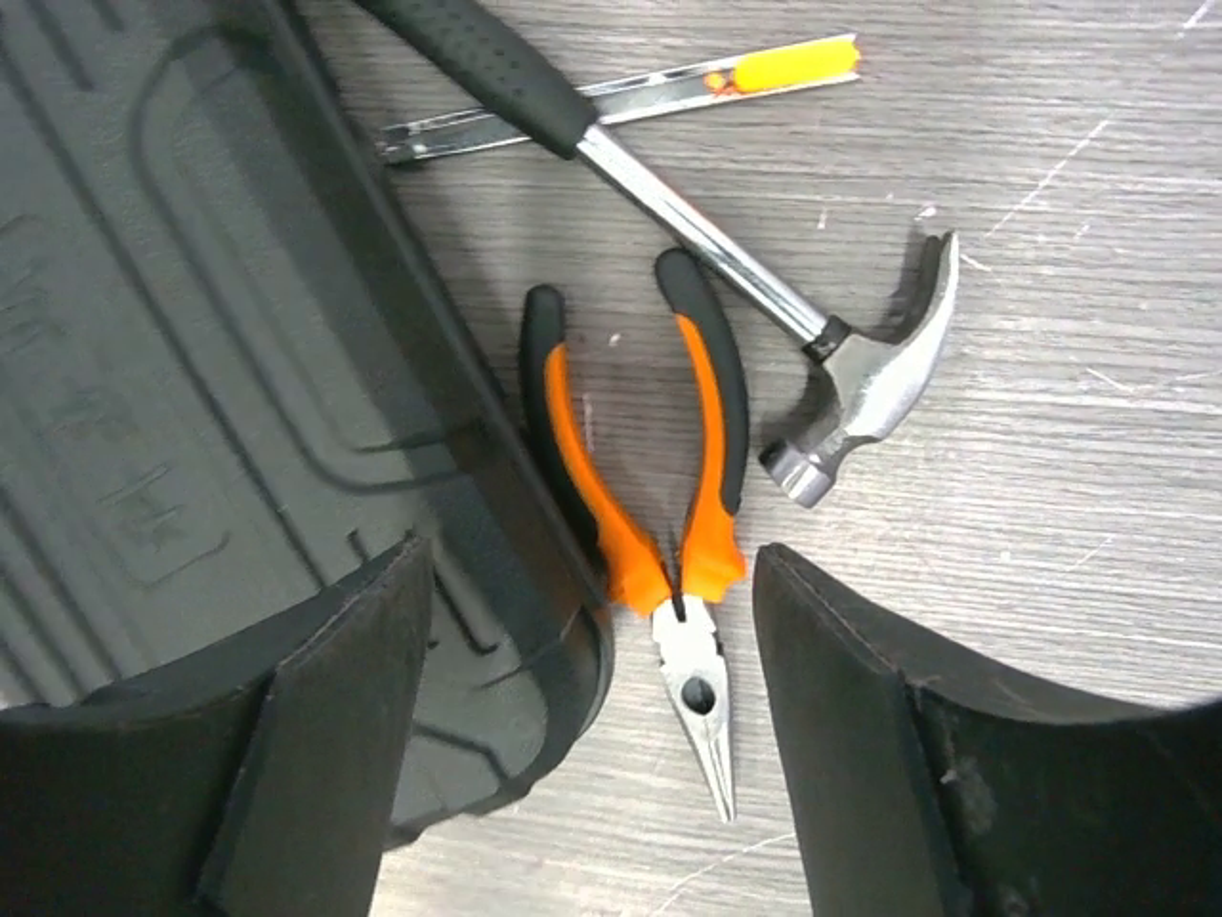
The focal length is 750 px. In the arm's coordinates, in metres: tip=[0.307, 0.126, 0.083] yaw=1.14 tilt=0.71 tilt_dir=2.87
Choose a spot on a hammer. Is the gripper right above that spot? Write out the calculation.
Hammer: at (881, 381)
Spot straight below the gripper: (621, 496)
Offset right in the picture: about 0.065 m
Offset up in the picture: about 0.032 m
Picture right, in the arm's axes = (cos(yaw), sin(yaw)) = (cos(1.14), sin(1.14)) = (0.418, 0.909)
Picture up, in the arm's axes = (-sin(yaw), cos(yaw)) = (-0.909, 0.418)
Move = offset right * picture right + offset up * picture up = 0.065 * (0.418, 0.909) + 0.032 * (-0.909, 0.418) = (-0.002, 0.072) m
Target = tip + move = (0.307, 0.126) + (-0.002, 0.072) = (0.305, 0.198) m
Distance to move = sqrt((-0.002)^2 + 0.072^2) = 0.072 m
Lined up (within 0.02 m)? 0.072 >= 0.02, so no
